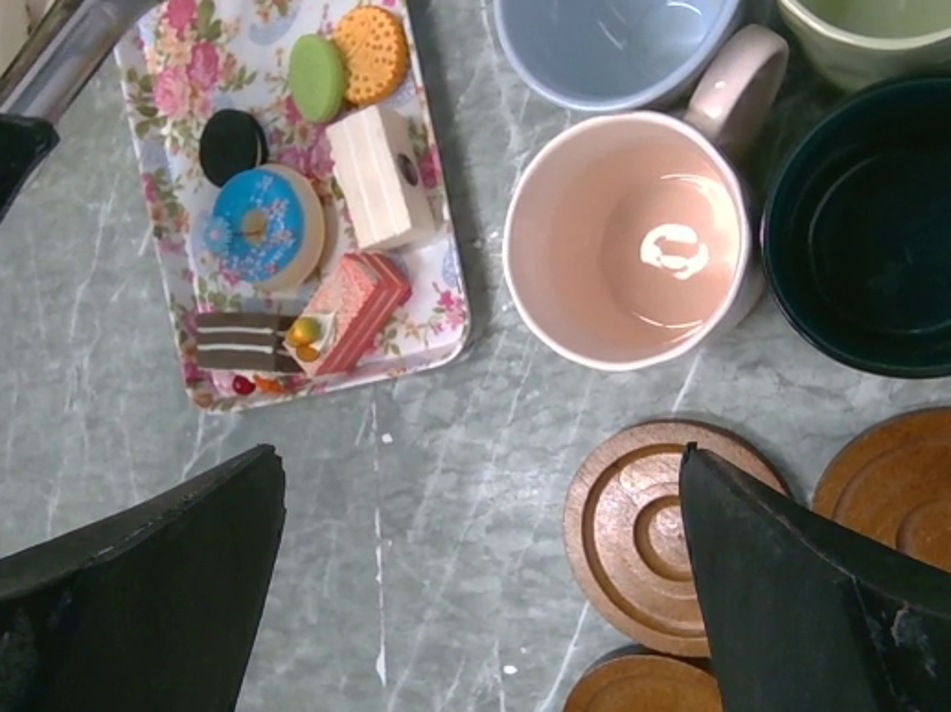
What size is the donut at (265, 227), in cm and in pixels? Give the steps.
Actual size ≈ 6.5 cm
Edges: (243, 280), (296, 173)
Size in pixels = sqrt((296 - 243)^2 + (280 - 173)^2) = 119 px
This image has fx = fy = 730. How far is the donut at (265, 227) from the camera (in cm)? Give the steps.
Depth = focal length * actual size / size in pixels = 730 * 6.5 / 119 = 39.9 cm
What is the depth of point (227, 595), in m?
0.12
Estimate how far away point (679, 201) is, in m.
0.32
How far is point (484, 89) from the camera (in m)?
0.36
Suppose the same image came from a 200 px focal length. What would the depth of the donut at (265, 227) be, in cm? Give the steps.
Depth = focal length * actual size / size in pixels = 200 * 6.5 / 119 = 10.9 cm
